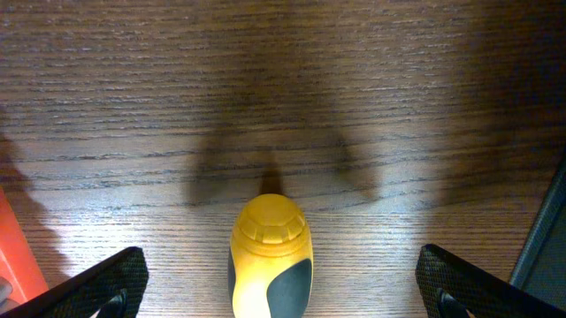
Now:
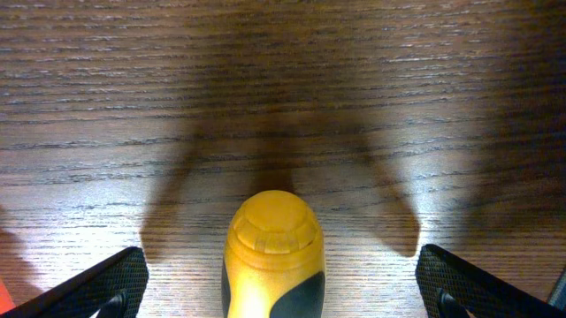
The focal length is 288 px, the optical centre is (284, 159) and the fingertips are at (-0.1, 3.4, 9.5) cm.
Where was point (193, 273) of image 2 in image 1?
[202, 264]
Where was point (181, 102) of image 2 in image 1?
[195, 122]
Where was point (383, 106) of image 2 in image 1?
[359, 125]
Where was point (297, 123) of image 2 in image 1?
[289, 139]
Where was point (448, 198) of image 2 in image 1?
[416, 200]
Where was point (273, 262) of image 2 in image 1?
[270, 250]
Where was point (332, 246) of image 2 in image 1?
[319, 240]
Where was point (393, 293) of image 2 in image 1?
[374, 282]
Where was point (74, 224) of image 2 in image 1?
[103, 222]
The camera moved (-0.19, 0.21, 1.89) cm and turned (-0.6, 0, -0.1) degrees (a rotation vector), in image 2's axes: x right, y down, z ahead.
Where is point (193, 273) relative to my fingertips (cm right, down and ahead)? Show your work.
In image 1: (202, 264)
Lens distortion: small
Without the rotation = (202, 264) rotated by (0.6, 0, 0.1) degrees = (202, 260)
Disparity in y = 260 - 273 = -13 px
Pixels from centre = 260 - 159 = 101 px
Depth = (focal length × move down - pixels from centre × move ahead) / disparity = (288 × 0.21 - 101 × 1.89) / (-13) = (60.48 - 190.89) / (-13) = -130.41 / (-13) = 10.0 cm
Right of the camera = (x - centre x) × depth / focal length = (193 - 284) × 10.0 / 288 = -3.2 cm
Down from the camera = (y - centre y) × depth / focal length = (273 - 159) × 10.0 / 288 = 4.0 cm
Offset = (right, down, depth) - fingertips = (-3.2, 4.0, 10.0) - (-0.1, 3.4, 9.5) = (-3.1, 0.6, 0.5) cm
If I closed now, would that point be between the fingertips? maybe
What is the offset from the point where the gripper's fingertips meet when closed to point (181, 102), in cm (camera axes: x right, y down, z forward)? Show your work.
In image 1: (195, 122)
Lens distortion: small
Without the rotation = (195, 122) rotated by (0.6, 0, 0.1) degrees = (195, 119)
Disparity in y = 119 - 102 = 17 px
Pixels from centre = 119 - 159 = -40 px
Depth = (focal length × move down - pixels from centre × move ahead) / disparity = (288 × 0.21 - (-40) × 1.89) / 17 = (60.48 - (-75.6)) / 17 = 136.08 / 17 = 8.0 cm
Right of the camera = (x - centre x) × depth / focal length = (181 - 284) × 8.0 / 288 = -2.9 cm
Down from the camera = (y - centre y) × depth / focal length = (102 - 159) × 8.0 / 288 = -1.6 cm
Offset = (right, down, depth) - fingertips = (-2.9, -1.6, 8.0) - (-0.1, 3.4, 9.5) = (-2.8, -5.0, -1.5) cm
If I closed now, would that point be between the fingertips? no
